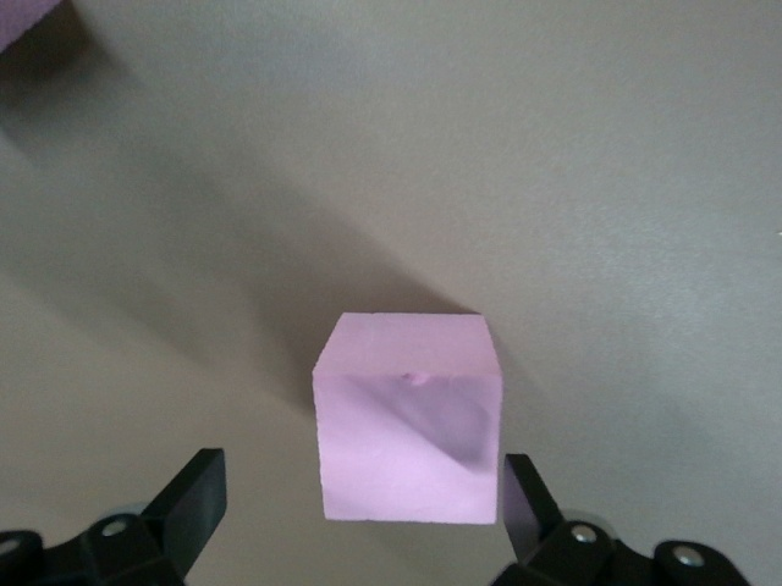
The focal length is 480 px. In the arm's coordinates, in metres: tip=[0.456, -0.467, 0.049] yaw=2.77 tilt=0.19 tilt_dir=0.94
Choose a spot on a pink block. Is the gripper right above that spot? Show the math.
Pink block: pixel (408, 383)
Where the gripper would land: (365, 477)
Gap right in the picture: about 0.016 m
Gap up in the picture: about 0.039 m
Picture right, in the arm's axes = (cos(yaw), sin(yaw)) = (cos(2.77), sin(2.77)) = (-0.932, 0.363)
Picture up, in the arm's axes = (-sin(yaw), cos(yaw)) = (-0.363, -0.932)
Move = gap right * picture right + gap up * picture up = 0.016 * (-0.932, 0.363) + 0.039 * (-0.363, -0.932) = (-0.029, -0.031) m
New position = tip + move = (0.456, -0.467) + (-0.029, -0.031) = (0.427, -0.498) m
Distance to move = sqrt((-0.029)^2 + (-0.031)^2) = 0.042 m
Lined up (within 0.02 m)? 0.042 >= 0.02, so no
